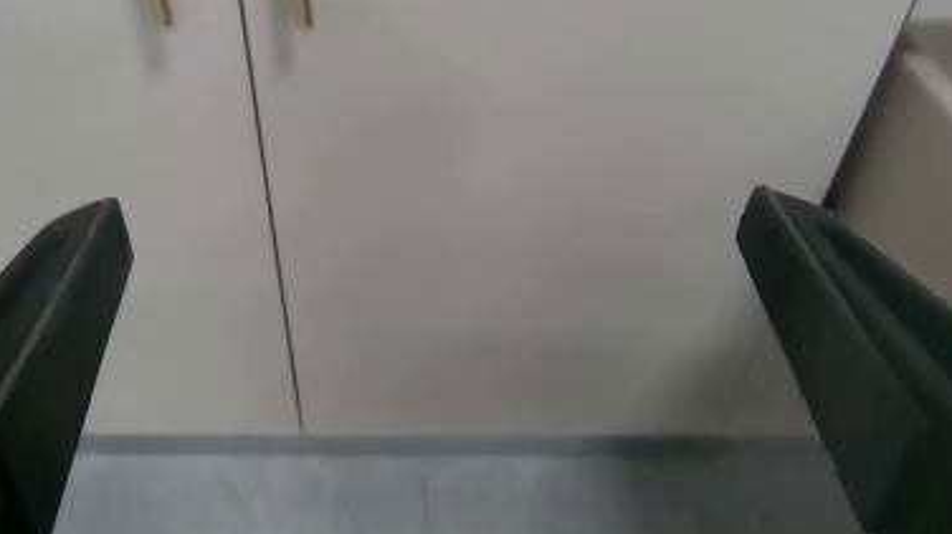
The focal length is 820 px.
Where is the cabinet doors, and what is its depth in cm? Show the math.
Pixel: (532, 94)
Edges: (269, 112), (857, 112)
Size in the image = 857 - 269 = 588 px
Real size ≈ 40.1 cm
Depth = focal length * real size / size in the image = 820 * 40.1 / 588 = 55.9 cm
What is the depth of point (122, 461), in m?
0.962
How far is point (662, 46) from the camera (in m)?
0.520
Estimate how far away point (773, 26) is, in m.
0.511
